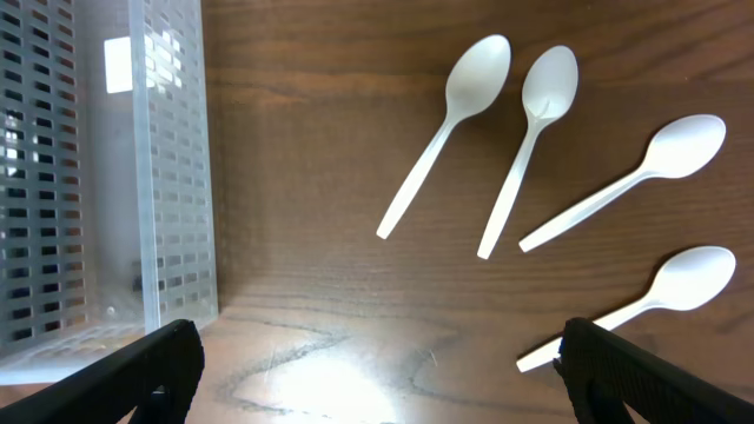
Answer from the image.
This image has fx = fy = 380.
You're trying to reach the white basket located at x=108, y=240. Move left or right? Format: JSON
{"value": "left"}

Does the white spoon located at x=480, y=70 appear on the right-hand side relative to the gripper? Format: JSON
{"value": true}

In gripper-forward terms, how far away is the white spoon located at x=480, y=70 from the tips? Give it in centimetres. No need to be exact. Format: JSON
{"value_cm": 22}

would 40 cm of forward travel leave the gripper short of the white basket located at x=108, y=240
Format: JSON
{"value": false}

